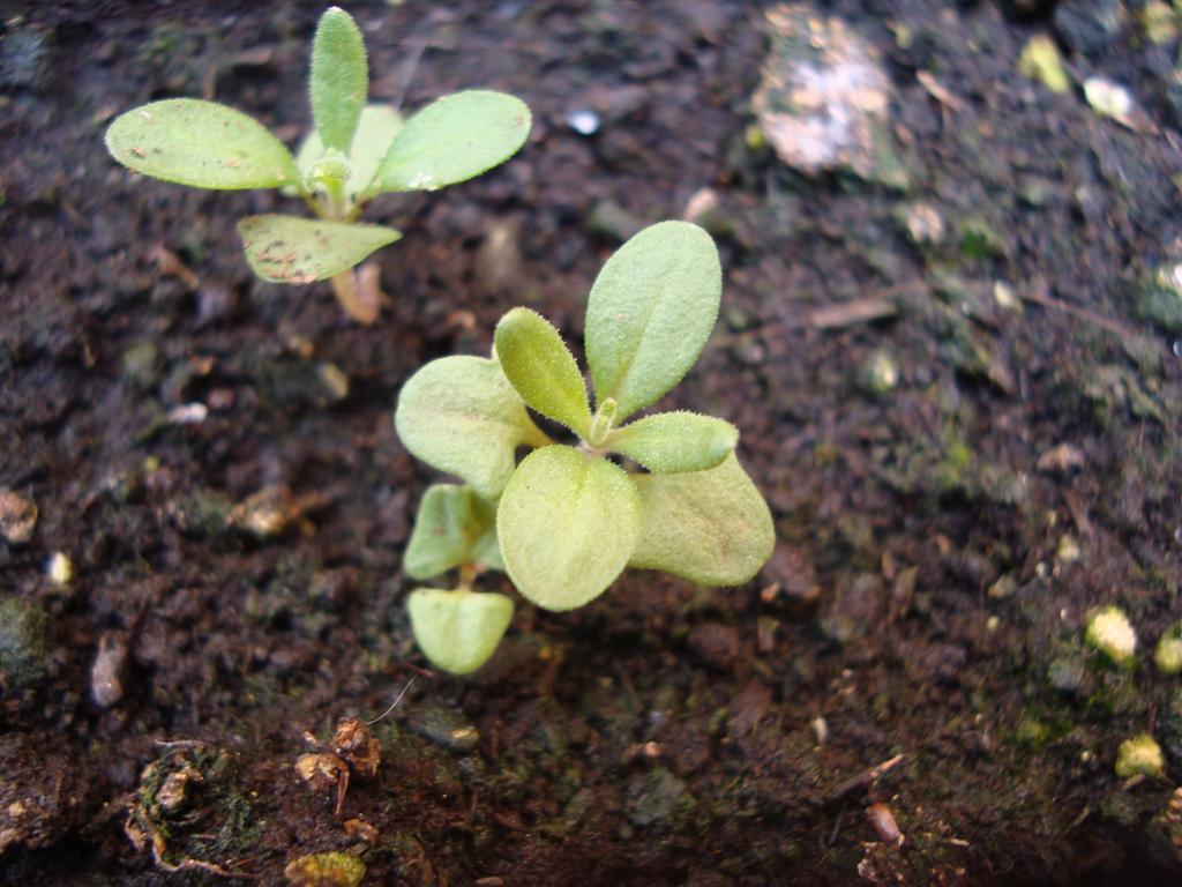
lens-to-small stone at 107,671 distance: 3.6 inches
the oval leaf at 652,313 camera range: 3.5 inches
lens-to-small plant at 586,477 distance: 3.5 inches
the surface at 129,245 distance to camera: 4.2 inches
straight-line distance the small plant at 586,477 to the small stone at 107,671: 1.3 inches
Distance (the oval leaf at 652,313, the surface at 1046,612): 1.3 inches
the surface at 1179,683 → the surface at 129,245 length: 3.0 inches
